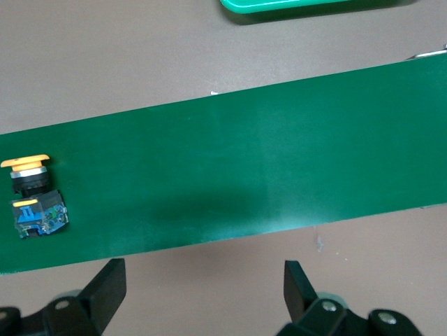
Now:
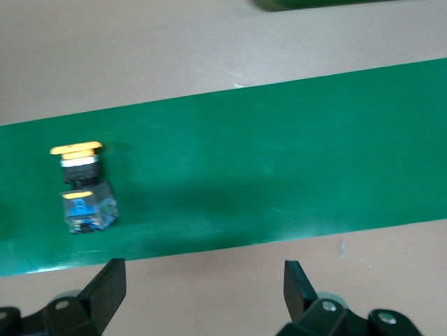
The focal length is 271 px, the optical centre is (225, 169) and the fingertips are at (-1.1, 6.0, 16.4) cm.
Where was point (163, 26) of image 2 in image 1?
[144, 41]
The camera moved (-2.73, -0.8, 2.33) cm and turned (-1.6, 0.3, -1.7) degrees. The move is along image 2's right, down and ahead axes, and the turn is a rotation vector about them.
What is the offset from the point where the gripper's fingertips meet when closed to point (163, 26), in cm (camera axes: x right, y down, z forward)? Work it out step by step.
Match in image 1: (144, 41)
Lens distortion: small
With the camera's turn undone = (144, 41) rotated by (1.6, -0.3, 1.7) degrees = (145, 29)
Parallax in x = 145 - 163 = -18 px
Pixels from centre = 145 - 225 = -80 px
Depth = (focal length · move right - pixels from centre · move ahead) / parallax = (271 · (-2.73) - (-80) · 2.33) / (-18) = (-739.83 - (-186.4)) / (-18) = -553.43 / (-18) = 30.7 cm
Right of the camera ≈ -7.1 cm
Down from the camera ≈ -16.3 cm
Offset = (right, down, depth) - fingertips = (-7.1, -16.3, 30.7) - (-1.1, 6.0, 16.4) = (-6.0, -22.3, 14.3) cm
Would the fingertips close on that exact spot? no
